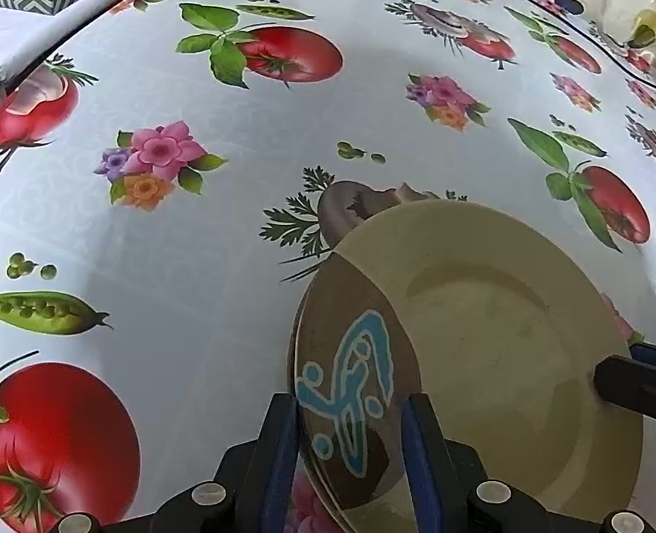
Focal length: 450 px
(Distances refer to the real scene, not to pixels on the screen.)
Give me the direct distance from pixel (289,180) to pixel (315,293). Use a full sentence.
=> The distance of pixel (289,180) from pixel (315,293) is about 9.1 cm.
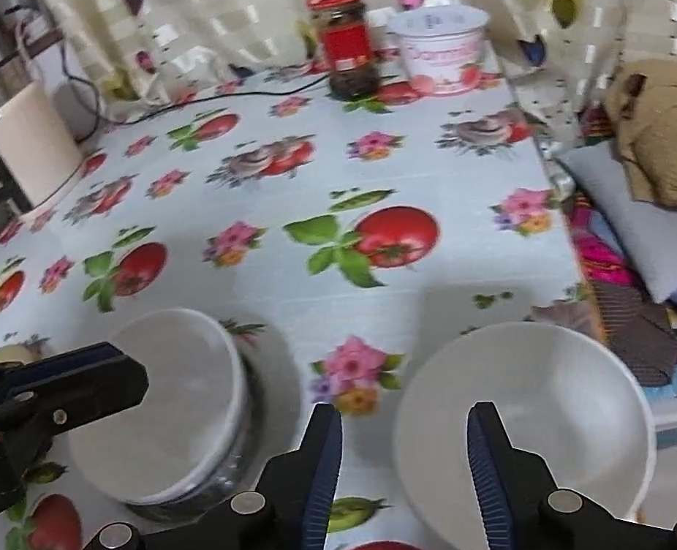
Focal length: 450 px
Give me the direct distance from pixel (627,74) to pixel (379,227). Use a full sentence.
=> The distance of pixel (627,74) from pixel (379,227) is about 46.0 cm.
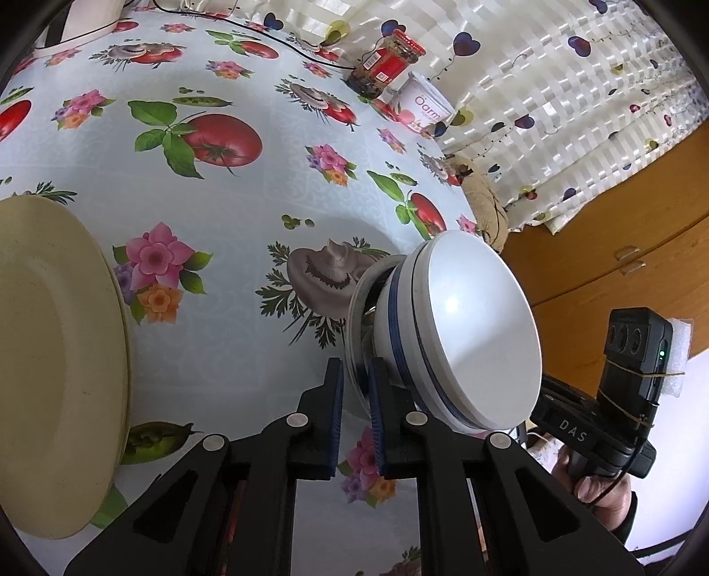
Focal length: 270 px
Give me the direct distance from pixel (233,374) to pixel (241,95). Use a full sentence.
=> The distance of pixel (233,374) from pixel (241,95) is about 25.2 cm.
